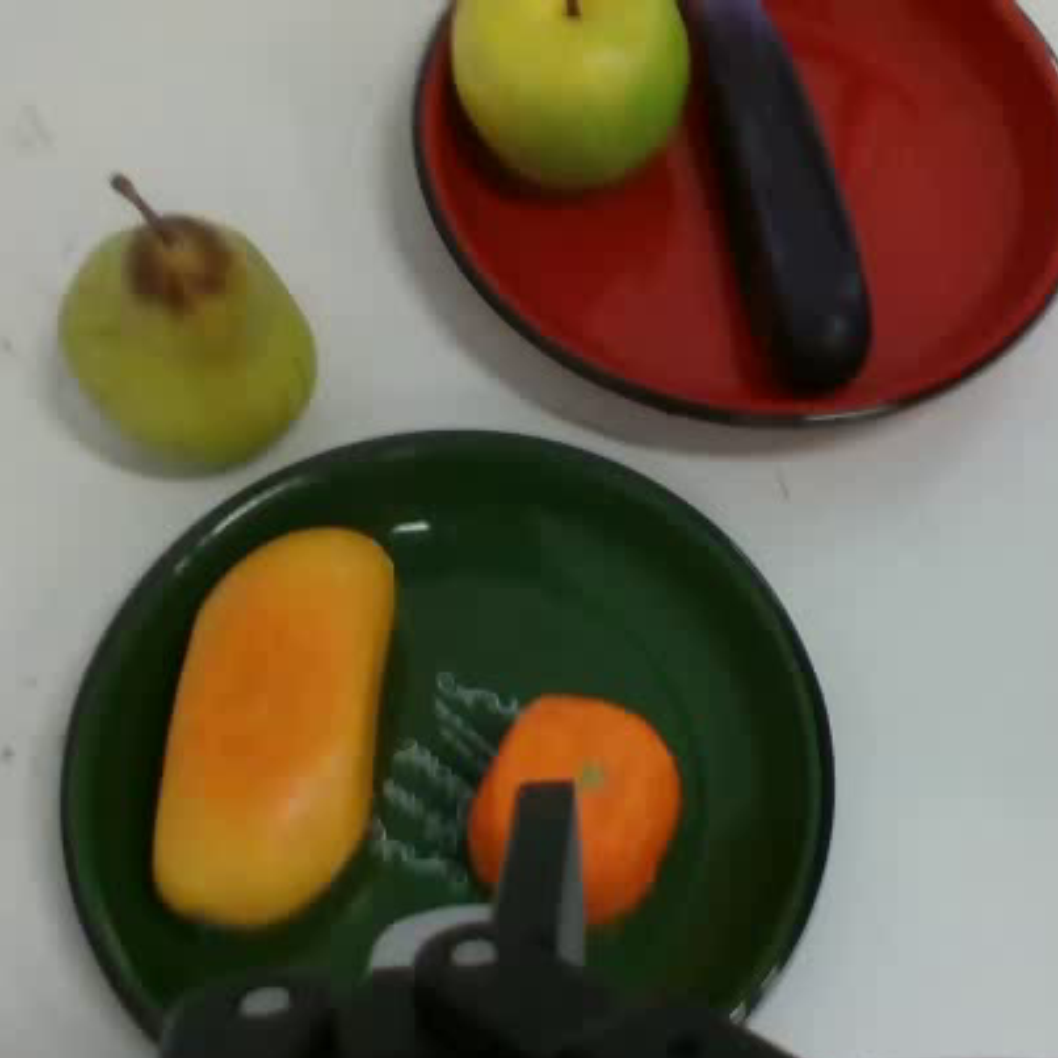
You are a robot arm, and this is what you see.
Query: If the picture were gradually cropped from its left side, which of the pear or the green apple would survive longer?
Result: the green apple
Query: If the eggplant shifted slightly left in the frame, would the horizontal distance between the eggplant and the pear shrink?
Result: yes
Query: After turning the printed photo 360 degrees, which side of the eggplant is the mango on, right or left?
Result: left
Query: Suppose someone exchanges the positions of the mango and the green apple; where would the green apple sit relative to the mango in the photo, left or right?
Result: left
Query: Pushing the red plate at (956, 158) from its left side in the image, would it travel toward the middle or the edge of the photo?
Result: the edge
